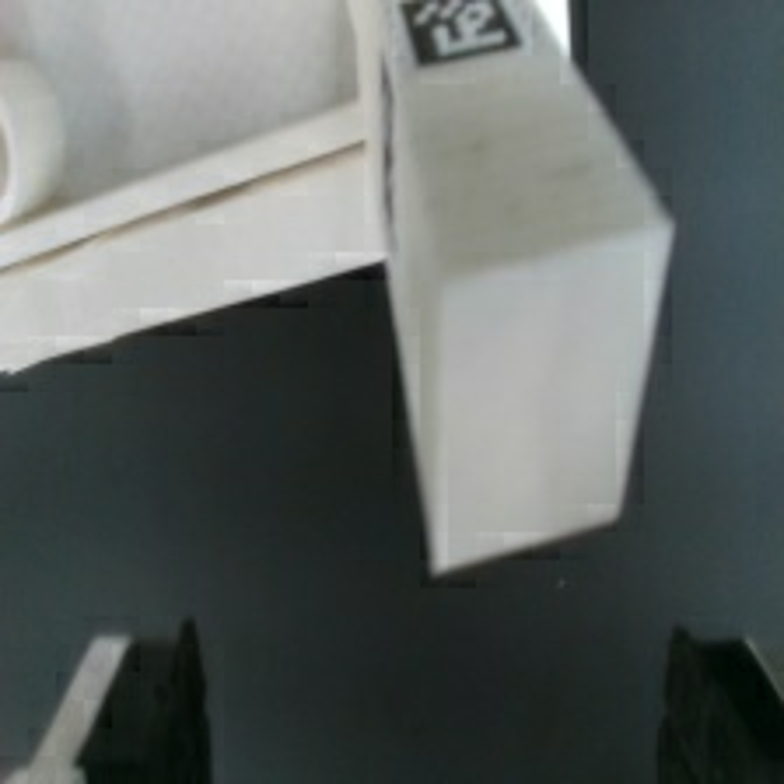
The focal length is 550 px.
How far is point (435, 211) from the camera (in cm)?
7.7
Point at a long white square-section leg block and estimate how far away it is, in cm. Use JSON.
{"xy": [530, 246], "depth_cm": 7.2}
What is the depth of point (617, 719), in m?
0.249
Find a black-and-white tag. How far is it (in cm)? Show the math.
Position in the image: (460, 33)
Opposite edges: (411, 33), (516, 33)
Apparent size = 516 - 411 = 105 px
True size: about 2.0 cm
Depth = focal length * true size / apparent size = 550 * 2.0 / 105 = 10.5 cm
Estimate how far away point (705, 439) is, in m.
0.216
